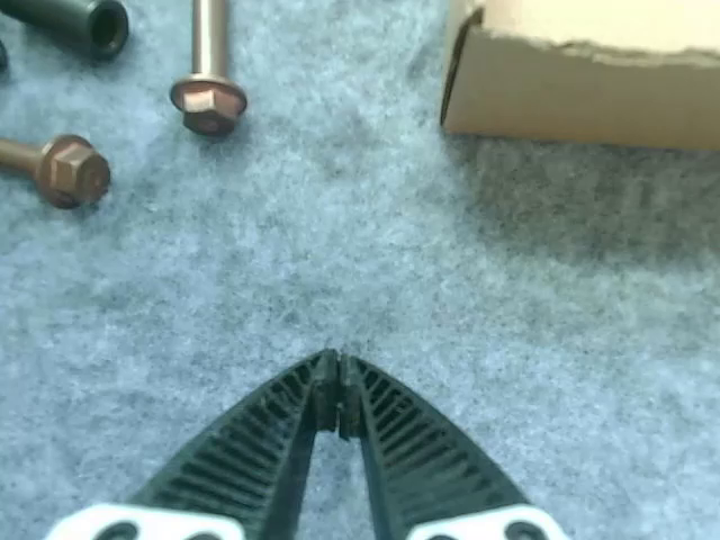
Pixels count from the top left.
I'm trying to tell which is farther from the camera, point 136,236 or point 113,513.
point 136,236
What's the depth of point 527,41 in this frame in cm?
9.5 centimeters
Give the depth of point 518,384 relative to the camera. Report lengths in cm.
13.5 centimeters
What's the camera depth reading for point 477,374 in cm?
13.5 centimeters
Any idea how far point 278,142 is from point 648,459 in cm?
13.1 centimeters
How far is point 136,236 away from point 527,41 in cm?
11.1 centimeters
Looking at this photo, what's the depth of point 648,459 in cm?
13.2 centimeters
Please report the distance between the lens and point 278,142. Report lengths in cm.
14.5 centimeters
